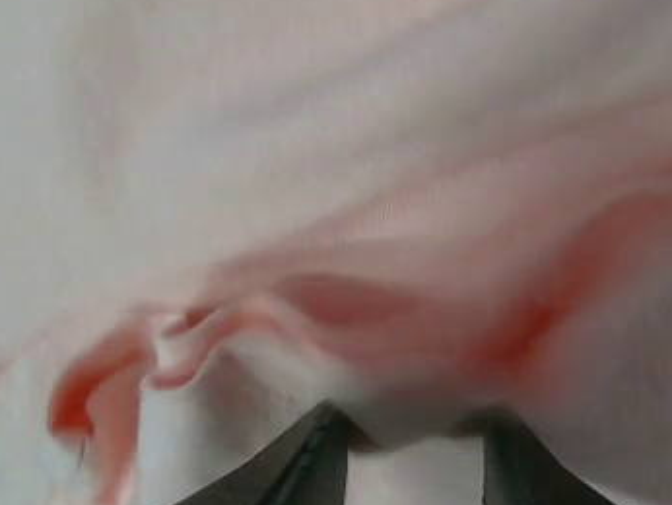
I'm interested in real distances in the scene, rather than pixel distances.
Tell me how far it is between the spot at pixel column 599, row 397 and the spot at pixel column 368, row 88. Roughly is fine. Spell it out.

seven centimetres

What's the distance from my viewpoint to the spot at pixel column 472, row 368? Roughly is fine. Spell it out.

thirteen centimetres

Distance of the spot at pixel column 474, row 249 from the lens? Roughly is fine. Spell it out.

thirteen centimetres

How far away from the viewer does the spot at pixel column 368, row 88 sit? Roughly is fine. Spell it out.

thirteen centimetres

